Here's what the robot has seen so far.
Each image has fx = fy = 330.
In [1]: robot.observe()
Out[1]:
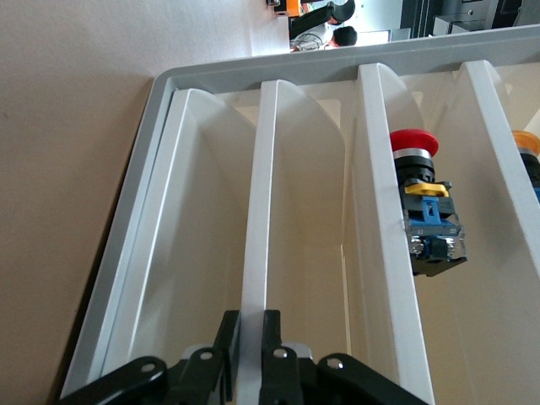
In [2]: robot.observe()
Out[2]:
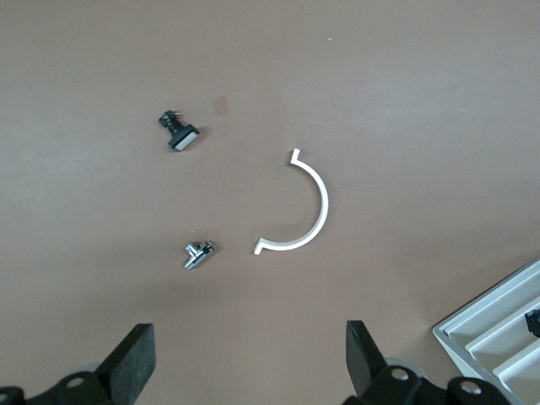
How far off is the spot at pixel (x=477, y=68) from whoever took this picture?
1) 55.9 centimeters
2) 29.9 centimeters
1) 55.9 centimeters
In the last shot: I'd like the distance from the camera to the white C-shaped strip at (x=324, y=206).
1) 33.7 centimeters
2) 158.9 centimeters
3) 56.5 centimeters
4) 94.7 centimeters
3) 56.5 centimeters
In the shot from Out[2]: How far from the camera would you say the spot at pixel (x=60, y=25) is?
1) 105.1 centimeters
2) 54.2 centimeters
2) 54.2 centimeters
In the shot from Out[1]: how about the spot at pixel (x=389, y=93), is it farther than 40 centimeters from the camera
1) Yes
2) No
2) No
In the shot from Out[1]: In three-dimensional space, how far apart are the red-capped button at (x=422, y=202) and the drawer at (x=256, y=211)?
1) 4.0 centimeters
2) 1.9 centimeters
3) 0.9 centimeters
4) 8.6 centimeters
4) 8.6 centimeters
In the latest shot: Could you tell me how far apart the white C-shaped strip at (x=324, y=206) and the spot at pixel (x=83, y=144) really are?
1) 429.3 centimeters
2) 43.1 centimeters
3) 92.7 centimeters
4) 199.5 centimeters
2) 43.1 centimeters
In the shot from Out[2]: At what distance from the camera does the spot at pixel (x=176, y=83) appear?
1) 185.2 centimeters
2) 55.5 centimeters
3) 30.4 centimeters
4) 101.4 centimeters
2) 55.5 centimeters
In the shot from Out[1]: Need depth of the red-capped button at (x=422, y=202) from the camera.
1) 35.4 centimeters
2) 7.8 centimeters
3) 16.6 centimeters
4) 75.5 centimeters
3) 16.6 centimeters
